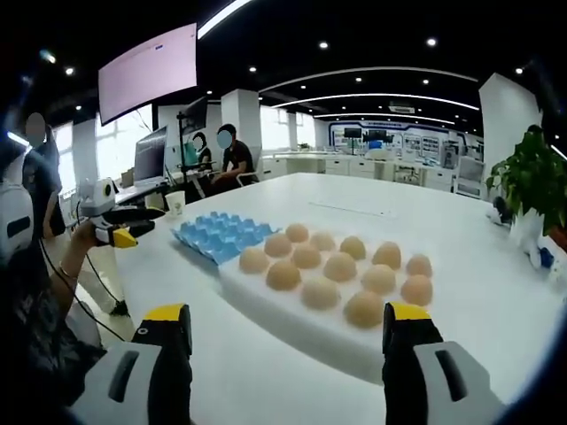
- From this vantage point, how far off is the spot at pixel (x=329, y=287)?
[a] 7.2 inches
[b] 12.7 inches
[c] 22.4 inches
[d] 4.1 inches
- [a] 7.2 inches
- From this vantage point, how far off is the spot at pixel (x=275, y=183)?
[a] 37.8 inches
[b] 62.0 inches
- [a] 37.8 inches
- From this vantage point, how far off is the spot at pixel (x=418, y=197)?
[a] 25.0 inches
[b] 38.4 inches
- [a] 25.0 inches
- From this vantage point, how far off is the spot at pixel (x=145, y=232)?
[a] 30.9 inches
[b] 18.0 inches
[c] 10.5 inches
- [b] 18.0 inches
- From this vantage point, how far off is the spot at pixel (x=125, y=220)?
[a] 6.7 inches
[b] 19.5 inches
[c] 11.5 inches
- [c] 11.5 inches
